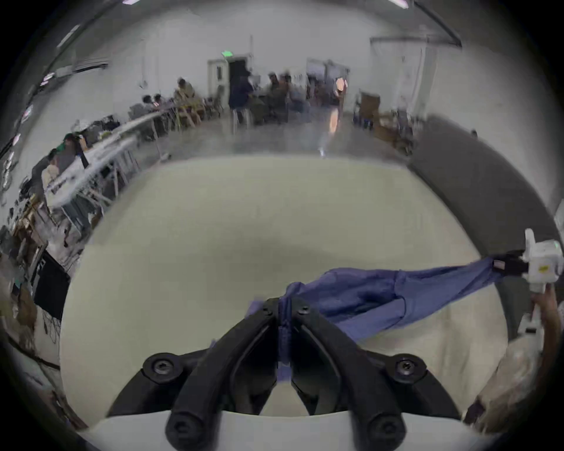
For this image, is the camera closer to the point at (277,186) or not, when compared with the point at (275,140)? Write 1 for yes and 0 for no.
1
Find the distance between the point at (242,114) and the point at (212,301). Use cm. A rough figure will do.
about 387 cm
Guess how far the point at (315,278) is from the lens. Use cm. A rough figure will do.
about 41 cm
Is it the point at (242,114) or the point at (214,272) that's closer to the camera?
the point at (214,272)
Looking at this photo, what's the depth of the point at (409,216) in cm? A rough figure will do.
about 61 cm
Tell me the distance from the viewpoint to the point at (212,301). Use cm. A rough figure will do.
about 35 cm
